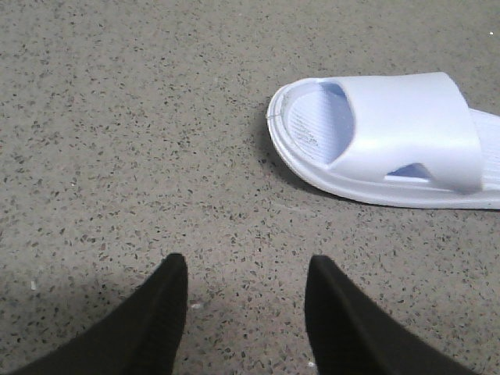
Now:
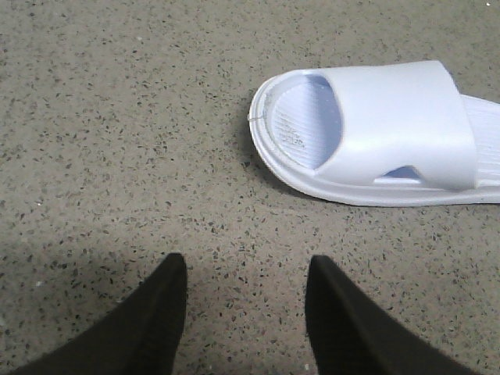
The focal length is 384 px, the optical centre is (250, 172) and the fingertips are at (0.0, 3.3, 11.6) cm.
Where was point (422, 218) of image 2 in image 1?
[431, 220]
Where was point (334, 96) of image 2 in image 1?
[347, 100]
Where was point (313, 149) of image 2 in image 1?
[326, 149]
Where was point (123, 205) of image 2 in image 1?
[148, 190]
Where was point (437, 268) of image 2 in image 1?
[447, 267]
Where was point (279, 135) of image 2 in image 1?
[294, 133]
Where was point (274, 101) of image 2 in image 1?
[290, 103]
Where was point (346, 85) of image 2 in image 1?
[359, 90]
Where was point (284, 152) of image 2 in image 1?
[300, 147]
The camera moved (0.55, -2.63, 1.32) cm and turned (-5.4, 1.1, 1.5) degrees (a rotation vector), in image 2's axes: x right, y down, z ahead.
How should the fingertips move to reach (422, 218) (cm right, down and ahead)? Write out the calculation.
In image 1: (431, 220)
Lens distortion: small
Without the rotation = (431, 220) rotated by (5.4, -1.1, -1.5) degrees = (422, 179)
Disparity in y = 179 - 218 = -39 px
Pixels from centre = 179 - 172 = 7 px
Depth = (focal length × move down - pixels from centre × move ahead) / disparity = (384 × (-2.63) - 7 × 1.32) / (-39) = (-1009.92 - 9.24) / (-39) = -1019.16 / (-39) = 26.1 cm
Right of the camera = (x - centre x) × depth / focal length = (422 - 250) × 26.1 / 384 = 11.7 cm
Down from the camera = (y - centre y) × depth / focal length = (218 - 172) × 26.1 / 384 = 3.1 cm
Offset = (right, down, depth) - fingertips = (11.7, 3.1, 26.1) - (0.0, 3.3, 11.6) = (11.7, -0.2, 14.5) cm
If I closed now, would that point be between the fingertips? no
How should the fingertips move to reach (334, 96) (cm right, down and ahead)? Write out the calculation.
In image 1: (347, 100)
Lens distortion: small
Without the rotation = (347, 100) rotated by (5.4, -1.1, -1.5) degrees = (339, 60)
Disparity in y = 60 - 96 = -36 px
Pixels from centre = 60 - 172 = -112 px
Depth = (focal length × move down - pixels from centre × move ahead) / disparity = (384 × (-2.63) - (-112) × 1.32) / (-36) = (-1009.92 - (-147.84)) / (-36) = -862.08 / (-36) = 23.9 cm
Right of the camera = (x - centre x) × depth / focal length = (334 - 250) × 23.9 / 384 = 5.2 cm
Down from the camera = (y - centre y) × depth / focal length = (96 - 172) × 23.9 / 384 = -4.7 cm
Offset = (right, down, depth) - fingertips = (5.2, -4.7, 23.9) - (0.0, 3.3, 11.6) = (5.2, -8.0, 12.3) cm
If I closed now, would that point be between the fingertips? no
